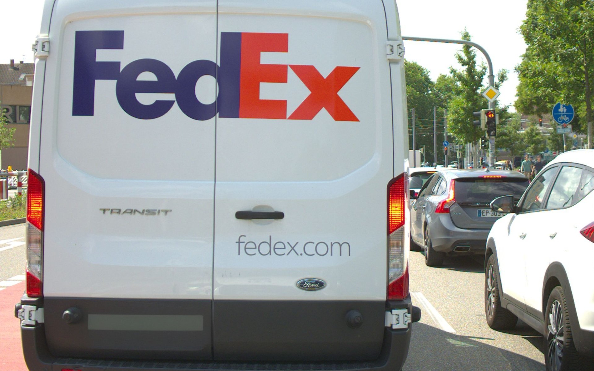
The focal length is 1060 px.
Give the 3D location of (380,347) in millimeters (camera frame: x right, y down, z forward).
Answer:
(414, 799, 5123)

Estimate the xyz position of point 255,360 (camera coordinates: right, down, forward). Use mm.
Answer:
(-189, 852, 5070)

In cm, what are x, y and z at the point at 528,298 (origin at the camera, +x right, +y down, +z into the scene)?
(188, 93, 853)

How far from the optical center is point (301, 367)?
512cm

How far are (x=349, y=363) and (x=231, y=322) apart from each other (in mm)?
605

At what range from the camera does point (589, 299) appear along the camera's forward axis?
21.7 feet

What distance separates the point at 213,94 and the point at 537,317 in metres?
4.02

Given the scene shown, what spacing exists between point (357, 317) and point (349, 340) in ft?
0.39

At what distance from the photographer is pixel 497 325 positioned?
32.4ft

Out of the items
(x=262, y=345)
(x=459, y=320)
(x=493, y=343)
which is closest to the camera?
(x=262, y=345)

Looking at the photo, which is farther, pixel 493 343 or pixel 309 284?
pixel 493 343

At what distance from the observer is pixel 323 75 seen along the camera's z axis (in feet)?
17.2

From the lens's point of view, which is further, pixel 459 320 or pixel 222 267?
pixel 459 320

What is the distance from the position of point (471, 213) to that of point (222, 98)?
33.8 feet

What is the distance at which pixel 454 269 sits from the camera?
15.5 meters

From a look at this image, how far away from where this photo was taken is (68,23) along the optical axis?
532 cm

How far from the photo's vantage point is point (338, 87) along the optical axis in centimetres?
526

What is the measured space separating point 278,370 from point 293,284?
1.38 ft

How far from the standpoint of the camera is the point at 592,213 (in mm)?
7053

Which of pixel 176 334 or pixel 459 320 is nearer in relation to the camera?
pixel 176 334

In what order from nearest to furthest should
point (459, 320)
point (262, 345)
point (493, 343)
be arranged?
point (262, 345) → point (493, 343) → point (459, 320)

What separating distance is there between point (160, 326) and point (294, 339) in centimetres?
66

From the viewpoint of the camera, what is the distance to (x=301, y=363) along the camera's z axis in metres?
5.10
